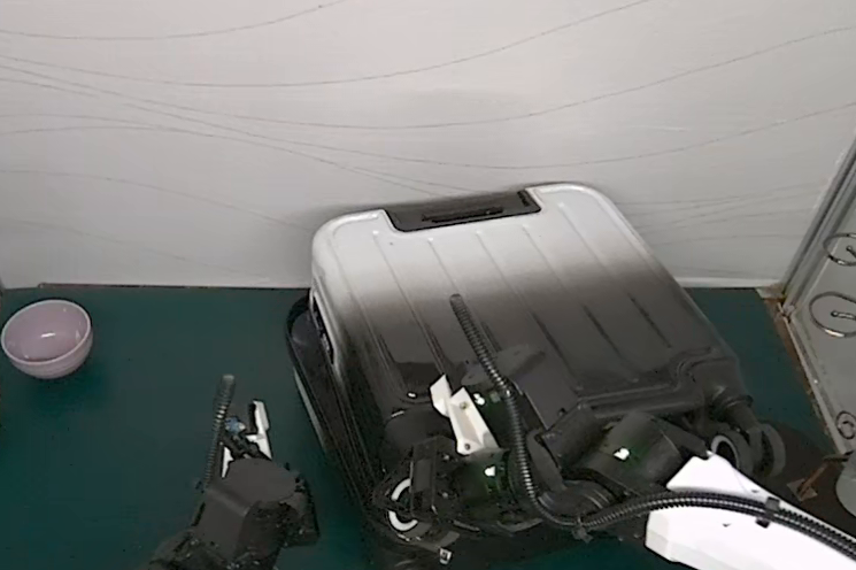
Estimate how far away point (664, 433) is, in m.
0.569
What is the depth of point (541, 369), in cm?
59.6
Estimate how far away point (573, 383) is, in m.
0.843
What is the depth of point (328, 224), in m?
0.999
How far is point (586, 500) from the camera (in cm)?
55.6
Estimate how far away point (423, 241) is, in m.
0.990
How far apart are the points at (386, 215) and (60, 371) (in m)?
0.474
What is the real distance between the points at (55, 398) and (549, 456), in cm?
74.6
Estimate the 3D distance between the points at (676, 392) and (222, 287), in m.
0.672
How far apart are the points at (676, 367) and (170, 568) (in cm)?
52.7
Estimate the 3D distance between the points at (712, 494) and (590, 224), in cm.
55.8
